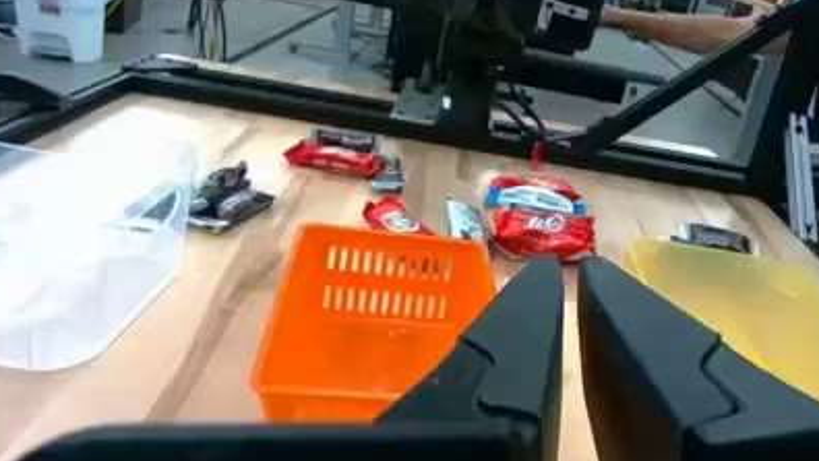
Question: Which vertical rule-of-thirds line is the yellow bin at 755,296 farther from: left or right?
A. right
B. left
Answer: B

Question: Suppose the image were accidentally flipped top-to-bottom. On which side of centre would the yellow bin at 755,296 then be, right or left?
A. left
B. right
Answer: B

